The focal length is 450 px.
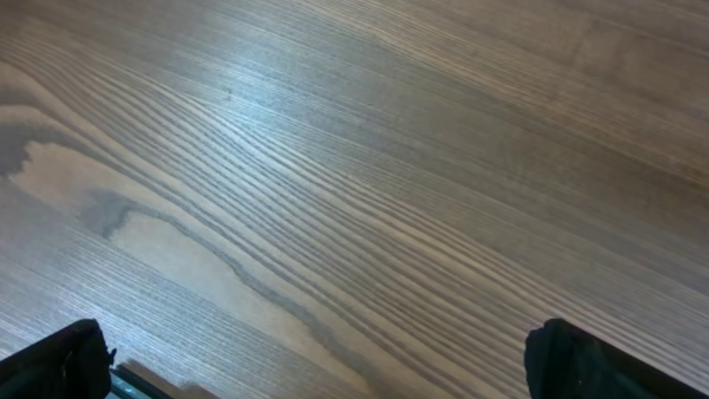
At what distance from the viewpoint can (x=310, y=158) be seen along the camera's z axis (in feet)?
1.303

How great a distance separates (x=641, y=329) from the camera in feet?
1.186

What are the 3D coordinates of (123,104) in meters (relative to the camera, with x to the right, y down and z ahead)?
(-0.222, -0.091, 0.416)

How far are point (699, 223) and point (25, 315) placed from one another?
578mm

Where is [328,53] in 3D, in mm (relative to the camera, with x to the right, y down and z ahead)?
(-24, -135, 412)

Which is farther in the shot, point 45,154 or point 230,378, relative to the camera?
point 45,154

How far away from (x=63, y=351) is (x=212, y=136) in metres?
0.347

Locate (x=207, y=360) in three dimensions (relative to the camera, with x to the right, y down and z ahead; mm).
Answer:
(-125, 136, 376)

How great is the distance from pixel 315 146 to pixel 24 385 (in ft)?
1.114

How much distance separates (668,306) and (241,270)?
1.119 ft

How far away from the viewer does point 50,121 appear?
1.371 feet

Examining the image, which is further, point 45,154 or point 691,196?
point 45,154

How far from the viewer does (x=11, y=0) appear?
442 mm

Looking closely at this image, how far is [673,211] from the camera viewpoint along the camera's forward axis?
37.3 centimetres

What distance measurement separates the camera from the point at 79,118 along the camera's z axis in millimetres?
416

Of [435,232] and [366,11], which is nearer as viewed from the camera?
[435,232]

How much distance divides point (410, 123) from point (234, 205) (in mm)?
171

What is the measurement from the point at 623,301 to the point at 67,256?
1.559 feet

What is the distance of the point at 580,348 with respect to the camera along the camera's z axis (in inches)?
3.39

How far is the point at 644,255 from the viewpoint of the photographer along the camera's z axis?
369 mm

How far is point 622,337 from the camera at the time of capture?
0.361 m
